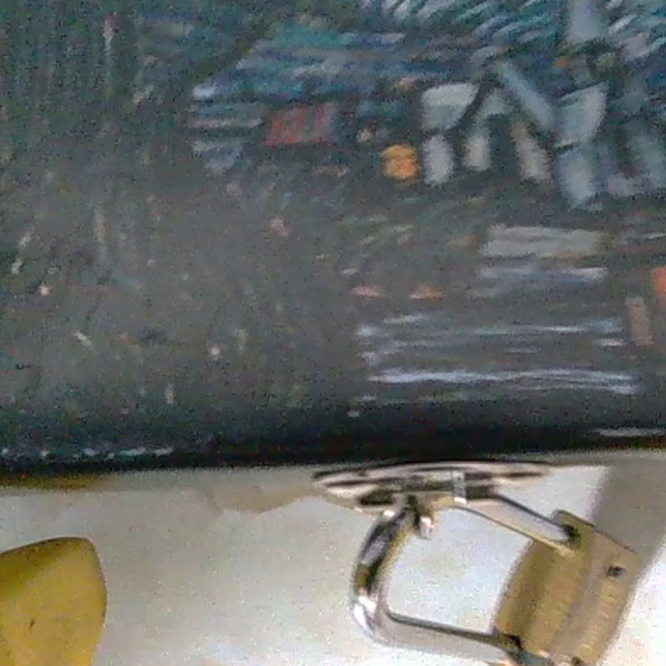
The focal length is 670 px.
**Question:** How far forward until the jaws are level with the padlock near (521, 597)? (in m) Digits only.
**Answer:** 0.016

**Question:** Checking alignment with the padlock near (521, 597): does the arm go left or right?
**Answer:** right

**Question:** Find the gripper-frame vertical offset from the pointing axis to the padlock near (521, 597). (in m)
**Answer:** 0.021 down

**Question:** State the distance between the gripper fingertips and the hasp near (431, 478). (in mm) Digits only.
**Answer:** 36

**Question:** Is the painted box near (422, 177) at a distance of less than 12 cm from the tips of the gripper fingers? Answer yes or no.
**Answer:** yes

